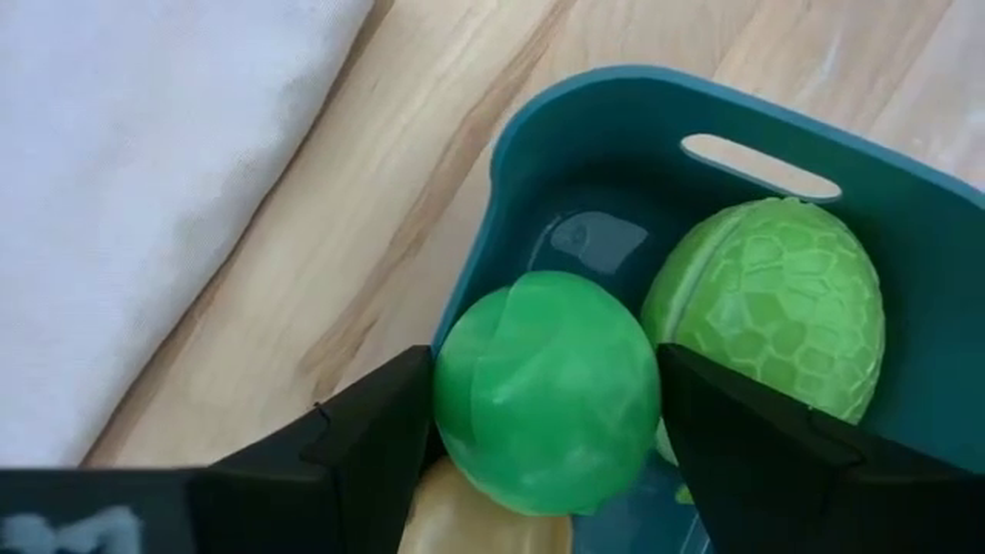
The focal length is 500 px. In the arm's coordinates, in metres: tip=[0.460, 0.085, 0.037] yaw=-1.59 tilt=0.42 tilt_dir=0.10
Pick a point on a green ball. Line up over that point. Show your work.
Green ball: at (545, 371)
Spot straight below the gripper: (542, 362)
Error right in the picture ≈ -0.001 m
Error up in the picture ≈ 0.002 m
Picture right, in the arm's axes = (cos(yaw), sin(yaw)) = (cos(-1.59), sin(-1.59)) = (-0.019, -1.000)
Picture up, in the arm's axes = (-sin(yaw), cos(yaw)) = (1.000, -0.019)
Move = error right * picture right + error up * picture up = -0.001 * (-0.019, -1.000) + 0.002 * (1.000, -0.019) = (0.002, 0.001) m
Target = tip + move = (0.460, 0.085) + (0.002, 0.001) = (0.462, 0.086) m
Length of the move = sqrt(0.002^2 + 0.001^2) = 0.002 m
Lined up before moving (within 0.02 m)? 0.002 < 0.02, so yes
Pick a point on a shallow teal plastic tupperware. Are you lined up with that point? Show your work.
Shallow teal plastic tupperware: at (604, 191)
Spot straight below the gripper: (542, 362)
Error right in the picture ≈ 0.017 m
Error up in the picture ≈ 0.042 m
Picture right, in the arm's axes = (cos(yaw), sin(yaw)) = (cos(-1.59), sin(-1.59)) = (-0.019, -1.000)
Picture up, in the arm's axes = (-sin(yaw), cos(yaw)) = (1.000, -0.019)
Move = error right * picture right + error up * picture up = 0.017 * (-0.019, -1.000) + 0.042 * (1.000, -0.019) = (0.042, -0.018) m
Target = tip + move = (0.460, 0.085) + (0.042, -0.018) = (0.502, 0.067) m
Length of the move = sqrt(0.042^2 + (-0.018)^2) = 0.046 m
Lined up (within 0.02 m)? 0.046 >= 0.02, so no
